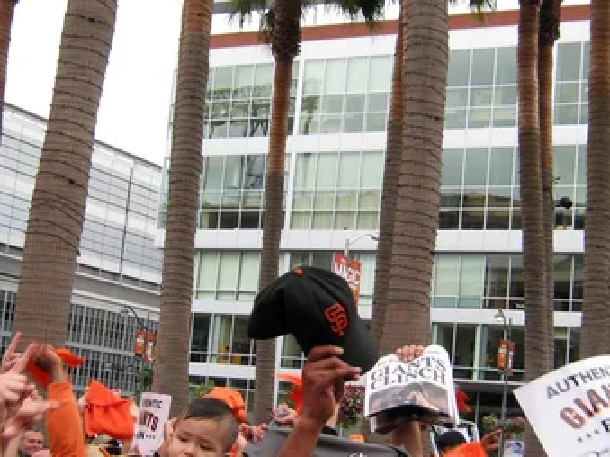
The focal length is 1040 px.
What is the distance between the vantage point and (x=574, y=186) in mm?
42487

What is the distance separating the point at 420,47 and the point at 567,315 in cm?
3281

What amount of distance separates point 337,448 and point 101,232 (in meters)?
77.3

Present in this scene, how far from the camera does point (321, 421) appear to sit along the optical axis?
120 inches

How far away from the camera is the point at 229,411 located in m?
4.62

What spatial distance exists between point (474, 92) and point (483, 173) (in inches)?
146

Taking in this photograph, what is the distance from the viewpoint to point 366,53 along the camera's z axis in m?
47.1

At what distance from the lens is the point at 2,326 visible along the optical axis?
6077 cm

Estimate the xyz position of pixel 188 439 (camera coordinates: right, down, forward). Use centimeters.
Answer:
(-51, 91, 448)

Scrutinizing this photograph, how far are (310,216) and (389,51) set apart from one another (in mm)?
8226

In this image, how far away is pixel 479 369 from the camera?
143ft

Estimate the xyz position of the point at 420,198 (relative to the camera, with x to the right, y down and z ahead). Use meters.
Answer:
(1.15, -0.30, 10.42)

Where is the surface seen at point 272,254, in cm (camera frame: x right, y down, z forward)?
(-70, 57, 2269)

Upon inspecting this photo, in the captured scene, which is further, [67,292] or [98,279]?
[98,279]

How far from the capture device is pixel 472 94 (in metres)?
45.2

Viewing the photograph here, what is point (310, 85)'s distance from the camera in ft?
159

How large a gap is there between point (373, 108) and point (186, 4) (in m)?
31.5

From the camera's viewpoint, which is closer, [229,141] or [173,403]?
[173,403]

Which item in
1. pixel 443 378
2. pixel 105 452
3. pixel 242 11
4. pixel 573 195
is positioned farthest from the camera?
pixel 573 195

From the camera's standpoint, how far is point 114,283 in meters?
77.2

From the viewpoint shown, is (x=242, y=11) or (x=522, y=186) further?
(x=242, y=11)

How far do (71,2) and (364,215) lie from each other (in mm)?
37328

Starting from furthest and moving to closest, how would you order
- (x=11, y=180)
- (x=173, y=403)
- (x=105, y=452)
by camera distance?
(x=11, y=180), (x=173, y=403), (x=105, y=452)
